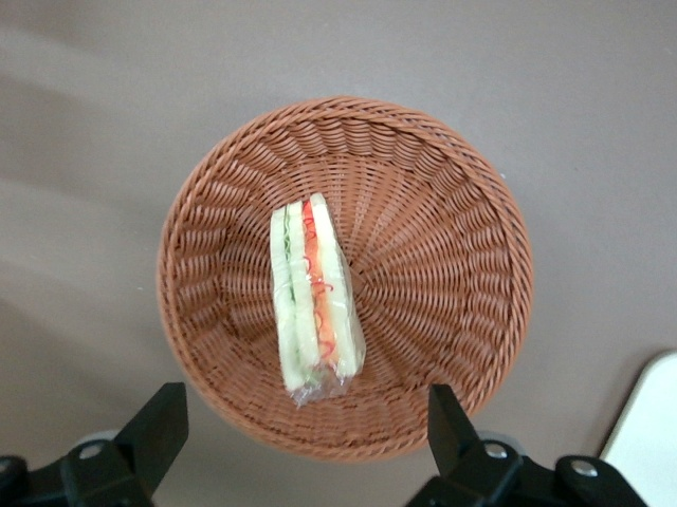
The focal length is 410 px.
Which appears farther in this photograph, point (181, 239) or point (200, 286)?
point (200, 286)

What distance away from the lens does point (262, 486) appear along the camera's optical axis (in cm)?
41.5

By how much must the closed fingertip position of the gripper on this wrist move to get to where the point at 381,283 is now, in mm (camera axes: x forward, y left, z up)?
(190, -46, 31)

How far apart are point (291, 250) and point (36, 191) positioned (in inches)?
10.03

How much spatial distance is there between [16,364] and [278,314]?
1.021 feet

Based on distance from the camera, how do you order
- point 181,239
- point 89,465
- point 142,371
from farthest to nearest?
1. point 142,371
2. point 181,239
3. point 89,465

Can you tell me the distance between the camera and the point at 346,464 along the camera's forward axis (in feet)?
1.33

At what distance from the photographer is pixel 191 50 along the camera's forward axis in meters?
0.34

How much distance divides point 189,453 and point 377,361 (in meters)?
0.22

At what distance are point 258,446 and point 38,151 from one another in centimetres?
34.1

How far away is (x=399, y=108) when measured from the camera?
11.41 inches

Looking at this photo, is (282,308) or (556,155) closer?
(282,308)

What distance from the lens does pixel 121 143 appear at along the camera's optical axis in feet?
1.18

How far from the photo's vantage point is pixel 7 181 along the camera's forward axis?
36.8 centimetres

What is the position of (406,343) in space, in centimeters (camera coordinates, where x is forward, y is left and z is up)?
(36.2, -5.8, -7.5)

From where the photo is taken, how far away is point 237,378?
14.12 inches

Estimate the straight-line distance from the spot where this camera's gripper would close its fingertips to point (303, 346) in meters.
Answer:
0.10

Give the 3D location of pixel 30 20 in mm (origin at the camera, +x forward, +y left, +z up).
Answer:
(343, 260, 199)

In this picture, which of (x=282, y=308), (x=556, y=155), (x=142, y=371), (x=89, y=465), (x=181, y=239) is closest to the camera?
(x=89, y=465)

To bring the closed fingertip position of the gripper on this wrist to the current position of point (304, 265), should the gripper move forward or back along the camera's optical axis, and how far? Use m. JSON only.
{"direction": "forward", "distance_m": 0.128}

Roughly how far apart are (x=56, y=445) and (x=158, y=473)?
392 mm

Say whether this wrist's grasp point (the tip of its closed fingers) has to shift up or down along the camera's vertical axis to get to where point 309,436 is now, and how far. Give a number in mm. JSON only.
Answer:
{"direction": "down", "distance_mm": 101}

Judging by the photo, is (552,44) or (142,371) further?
(142,371)

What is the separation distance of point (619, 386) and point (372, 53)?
374mm

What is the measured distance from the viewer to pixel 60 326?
15.43 inches

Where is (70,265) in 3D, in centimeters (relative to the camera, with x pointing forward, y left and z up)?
(38.0, 25.3, -0.6)

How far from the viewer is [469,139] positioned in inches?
13.64
